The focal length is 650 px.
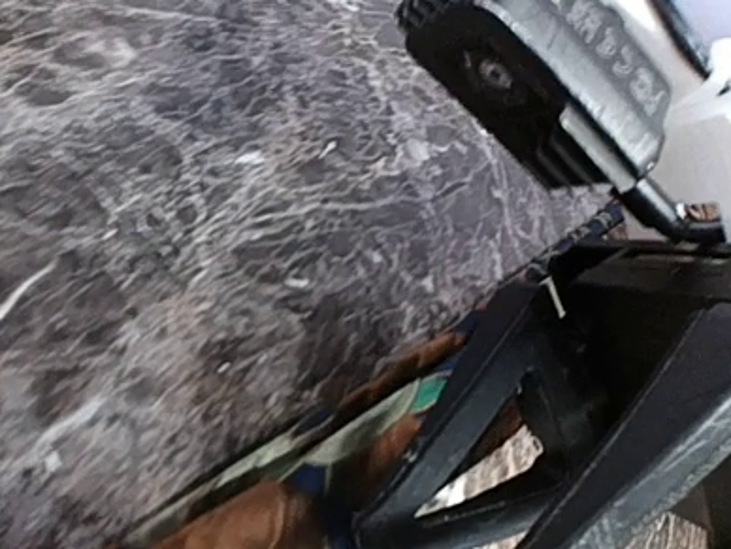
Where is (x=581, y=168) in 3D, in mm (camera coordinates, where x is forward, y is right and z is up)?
(114, 40, 20)

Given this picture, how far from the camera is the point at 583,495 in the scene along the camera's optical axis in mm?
97

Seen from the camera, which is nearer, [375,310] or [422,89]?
[375,310]

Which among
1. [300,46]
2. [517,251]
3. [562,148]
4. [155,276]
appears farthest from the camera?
[517,251]

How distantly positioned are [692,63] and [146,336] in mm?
139

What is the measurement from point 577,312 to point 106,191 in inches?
4.90

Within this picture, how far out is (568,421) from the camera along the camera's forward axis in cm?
15.6

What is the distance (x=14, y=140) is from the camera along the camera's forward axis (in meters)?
0.151

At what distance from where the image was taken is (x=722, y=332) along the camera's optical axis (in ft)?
0.321

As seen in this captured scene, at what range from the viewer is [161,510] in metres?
0.142

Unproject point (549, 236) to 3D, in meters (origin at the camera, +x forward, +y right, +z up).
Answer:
(0.264, 0.077, 0.016)

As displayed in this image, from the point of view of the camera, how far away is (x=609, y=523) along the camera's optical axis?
9.1cm

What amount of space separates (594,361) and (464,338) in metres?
0.057

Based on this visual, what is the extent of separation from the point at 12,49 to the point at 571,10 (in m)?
0.148

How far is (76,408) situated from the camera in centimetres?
13.9

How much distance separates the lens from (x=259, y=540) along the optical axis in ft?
0.456

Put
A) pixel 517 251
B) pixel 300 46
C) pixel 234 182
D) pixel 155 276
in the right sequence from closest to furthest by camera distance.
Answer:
pixel 155 276 < pixel 234 182 < pixel 300 46 < pixel 517 251

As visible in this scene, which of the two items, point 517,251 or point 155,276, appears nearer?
point 155,276

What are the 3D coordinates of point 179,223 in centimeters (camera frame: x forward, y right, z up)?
(17.1, -5.0, 1.4)

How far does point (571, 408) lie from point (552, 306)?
1.04 inches

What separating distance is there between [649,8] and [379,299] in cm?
12.1

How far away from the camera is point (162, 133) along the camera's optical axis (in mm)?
178

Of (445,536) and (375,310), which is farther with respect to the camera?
(375,310)
